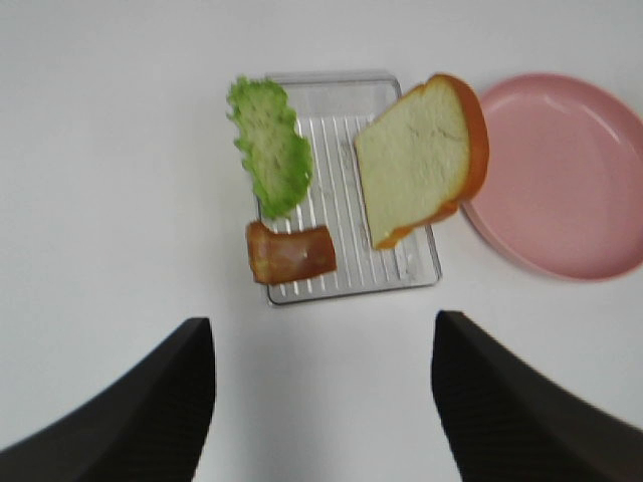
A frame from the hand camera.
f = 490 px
Prompt: side-to-side offset of the pink plate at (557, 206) from fingertips
Measure in cm. Answer in JSON. Use signs: + is right.
Response: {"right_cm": 22.6}

Prompt: Need depth of the pink plate from the camera. Measure in cm. Answer in JSON.
Response: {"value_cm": 46.6}

